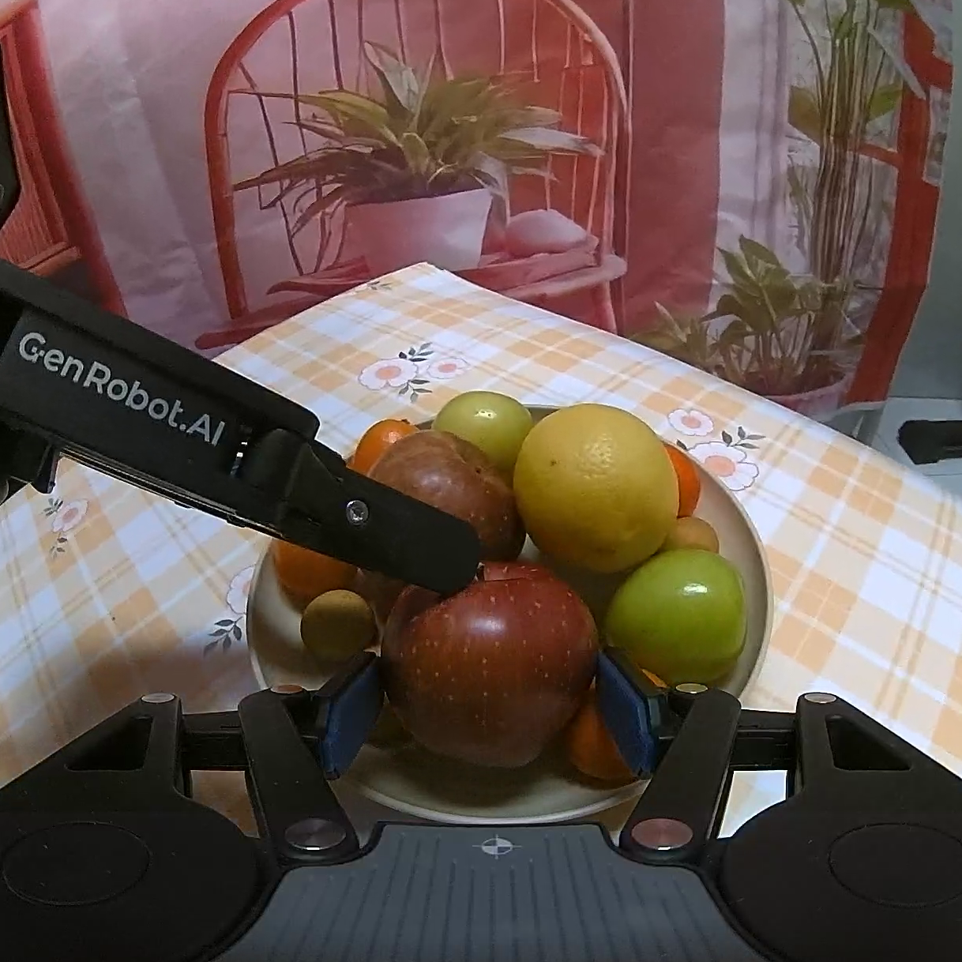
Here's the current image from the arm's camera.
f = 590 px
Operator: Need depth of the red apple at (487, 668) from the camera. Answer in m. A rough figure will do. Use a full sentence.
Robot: The z-distance from the camera to the red apple at (487, 668) is 0.12 metres.
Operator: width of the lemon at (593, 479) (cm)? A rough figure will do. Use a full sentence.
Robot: The lemon at (593, 479) has a width of 6 centimetres.
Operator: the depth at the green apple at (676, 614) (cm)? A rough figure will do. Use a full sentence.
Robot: From the viewpoint of this photo, the green apple at (676, 614) is 17 centimetres away.
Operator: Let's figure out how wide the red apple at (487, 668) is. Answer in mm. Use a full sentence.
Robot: The estimated width of the red apple at (487, 668) is 49 millimetres.
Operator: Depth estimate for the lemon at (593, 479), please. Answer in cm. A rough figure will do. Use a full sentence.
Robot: The distance from the camera to the lemon at (593, 479) is 18 centimetres.
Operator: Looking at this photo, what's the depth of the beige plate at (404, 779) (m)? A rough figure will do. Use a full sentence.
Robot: The beige plate at (404, 779) sits 0.17 metres from the camera.
